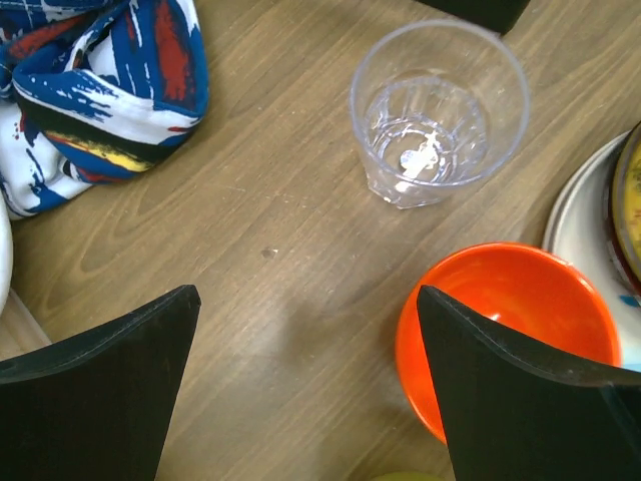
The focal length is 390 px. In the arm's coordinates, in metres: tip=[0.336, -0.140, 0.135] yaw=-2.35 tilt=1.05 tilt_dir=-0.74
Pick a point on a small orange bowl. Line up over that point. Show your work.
Small orange bowl: pixel (517, 285)
Spot straight below the gripper: (327, 302)
Error right in the image ≈ 0.110 m
Error up in the image ≈ 0.007 m
Image right, in the arm's axes = (cos(yaw), sin(yaw)) = (cos(-2.35), sin(-2.35)) = (-0.703, -0.711)
Image up, in the arm's axes = (-sin(yaw), cos(yaw)) = (0.711, -0.703)
Move = error right * image right + error up * image up = 0.110 * (-0.703, -0.711) + 0.007 * (0.711, -0.703) = (-0.072, -0.083) m
New position = tip + move = (0.336, -0.140) + (-0.072, -0.083) = (0.264, -0.223) m
Length of the move = sqrt((-0.072)^2 + (-0.083)^2) = 0.110 m
Lined up to begin with (within 0.02 m)? 0.110 >= 0.02, so no
